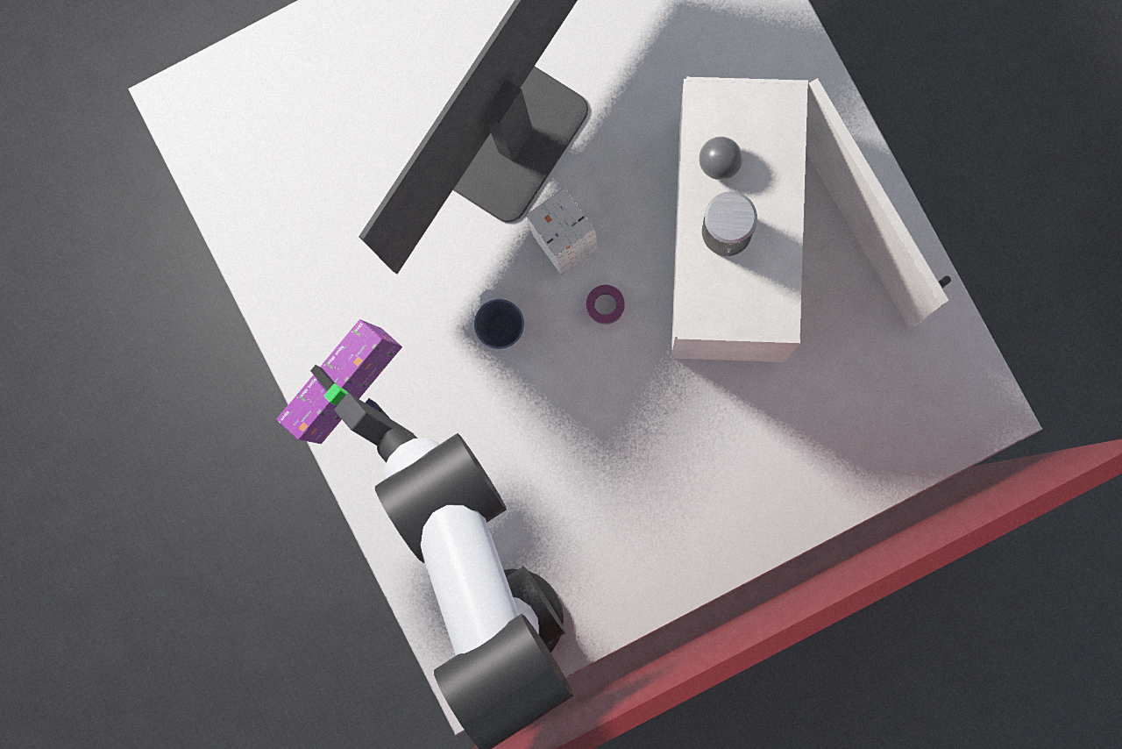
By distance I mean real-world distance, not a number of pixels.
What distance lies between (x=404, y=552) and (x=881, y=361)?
2.450 feet

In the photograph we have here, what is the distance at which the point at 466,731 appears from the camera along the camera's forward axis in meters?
2.142

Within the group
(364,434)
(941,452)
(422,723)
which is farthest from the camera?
(422,723)

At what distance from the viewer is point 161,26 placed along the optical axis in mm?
3783

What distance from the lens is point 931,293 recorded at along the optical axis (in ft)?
8.286

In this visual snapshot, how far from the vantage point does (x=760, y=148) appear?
2.540m

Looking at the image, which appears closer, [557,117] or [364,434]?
[364,434]

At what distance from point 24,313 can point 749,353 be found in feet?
5.505

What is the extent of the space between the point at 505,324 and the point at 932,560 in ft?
2.734

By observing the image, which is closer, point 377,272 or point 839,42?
point 377,272

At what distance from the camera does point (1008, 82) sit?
3704 mm

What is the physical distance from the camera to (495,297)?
282.3cm

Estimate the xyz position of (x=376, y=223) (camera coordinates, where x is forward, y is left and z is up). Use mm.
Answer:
(2380, 227, 186)

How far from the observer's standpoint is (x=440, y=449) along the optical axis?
2.299 m

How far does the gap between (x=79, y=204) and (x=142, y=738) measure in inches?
40.77

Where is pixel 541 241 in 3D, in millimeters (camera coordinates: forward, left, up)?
(2725, 28, 187)

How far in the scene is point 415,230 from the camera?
8.612 ft

